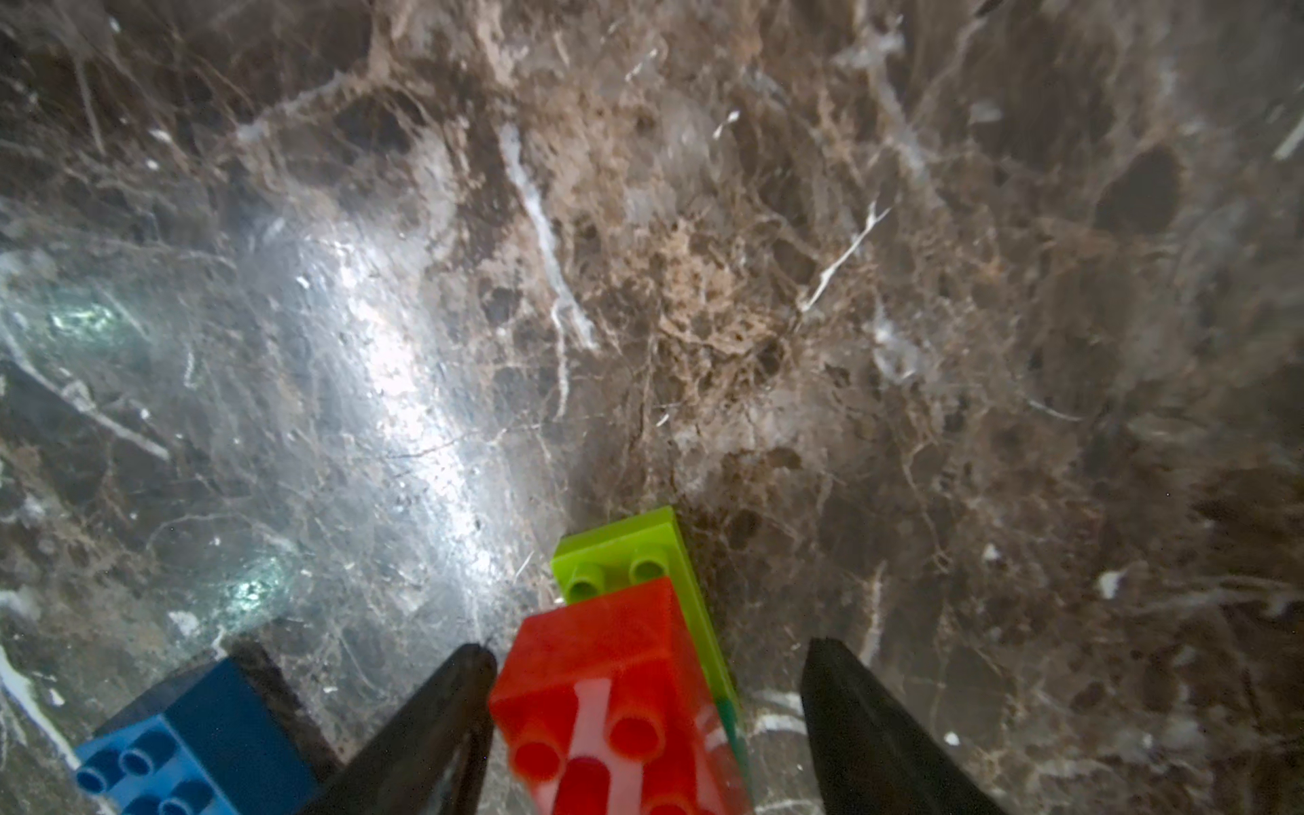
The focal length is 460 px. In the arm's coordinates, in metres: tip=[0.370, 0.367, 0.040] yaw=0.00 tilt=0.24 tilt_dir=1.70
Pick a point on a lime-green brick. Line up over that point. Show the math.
Lime-green brick: at (618, 555)
Going straight down, the gripper lands at: (652, 667)
Error right in the image: about -0.009 m
Error up in the image: about 0.013 m
Image right, in the arm's axes = (cos(yaw), sin(yaw)) = (cos(0.00), sin(0.00)) = (1.000, 0.000)
Image up, in the arm's axes = (-sin(yaw), cos(yaw)) = (0.000, 1.000)
Move = error right * image right + error up * image up = -0.009 * (1.000, 0.000) + 0.013 * (0.000, 1.000) = (-0.009, 0.013) m
New position = tip + move = (0.370, 0.367) + (-0.009, 0.013) = (0.361, 0.380) m
Distance to move = sqrt((-0.009)^2 + 0.013^2) = 0.016 m
Lined up already (within 0.02 m)? 0.016 < 0.02, so yes
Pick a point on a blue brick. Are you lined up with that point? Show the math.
Blue brick: at (192, 751)
Going straight down, the gripper lands at: (652, 667)
Error right in the image: about -0.122 m
Error up in the image: about -0.041 m
Image right, in the arm's axes = (cos(yaw), sin(yaw)) = (cos(0.00), sin(0.00)) = (1.000, 0.000)
Image up, in the arm's axes = (-sin(yaw), cos(yaw)) = (0.000, 1.000)
Move = error right * image right + error up * image up = -0.122 * (1.000, 0.000) + (-0.041) * (0.000, 1.000) = (-0.122, -0.041) m
New position = tip + move = (0.370, 0.367) + (-0.122, -0.041) = (0.248, 0.326) m
Distance to move = sqrt((-0.122)^2 + (-0.041)^2) = 0.129 m
Lined up (within 0.02 m)? 0.129 >= 0.02, so no
